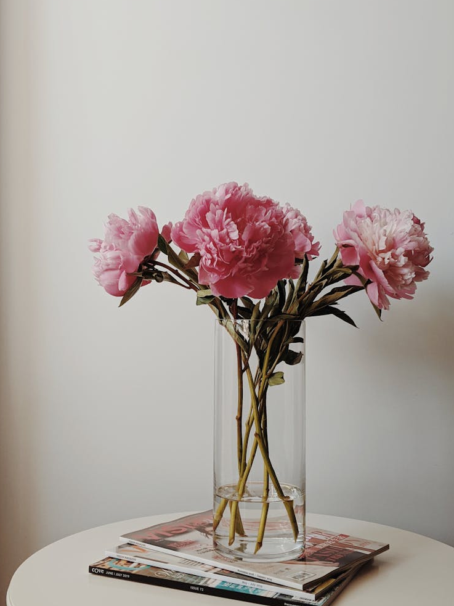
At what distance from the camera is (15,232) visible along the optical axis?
4.50ft

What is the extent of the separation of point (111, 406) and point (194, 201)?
629 millimetres

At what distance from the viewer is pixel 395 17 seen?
1150mm

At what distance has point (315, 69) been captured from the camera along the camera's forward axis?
1.19 metres

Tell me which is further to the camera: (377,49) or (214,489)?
(377,49)

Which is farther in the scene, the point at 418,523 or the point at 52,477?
the point at 52,477

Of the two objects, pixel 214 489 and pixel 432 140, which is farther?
pixel 432 140

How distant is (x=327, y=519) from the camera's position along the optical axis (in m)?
1.09

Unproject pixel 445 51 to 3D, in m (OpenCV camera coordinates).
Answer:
(0.36, -0.41, 1.13)

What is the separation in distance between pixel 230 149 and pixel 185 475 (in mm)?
603

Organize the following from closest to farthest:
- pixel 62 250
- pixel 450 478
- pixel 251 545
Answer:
pixel 251 545 → pixel 450 478 → pixel 62 250

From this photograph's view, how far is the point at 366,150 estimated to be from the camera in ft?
3.83

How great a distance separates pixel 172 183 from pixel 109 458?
0.54 metres

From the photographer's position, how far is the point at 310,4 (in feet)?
3.92

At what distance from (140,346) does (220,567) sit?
547mm

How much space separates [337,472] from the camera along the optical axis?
1.18 meters

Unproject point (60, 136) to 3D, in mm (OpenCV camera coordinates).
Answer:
(-328, -327, 1347)

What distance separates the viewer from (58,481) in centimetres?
135

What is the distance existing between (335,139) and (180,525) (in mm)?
685

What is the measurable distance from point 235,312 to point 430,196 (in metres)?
0.45

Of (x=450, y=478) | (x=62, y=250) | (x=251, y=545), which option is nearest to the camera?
(x=251, y=545)

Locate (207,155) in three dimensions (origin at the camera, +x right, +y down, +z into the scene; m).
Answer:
(-0.04, -0.27, 1.26)

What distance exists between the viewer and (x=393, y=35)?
1.15 m
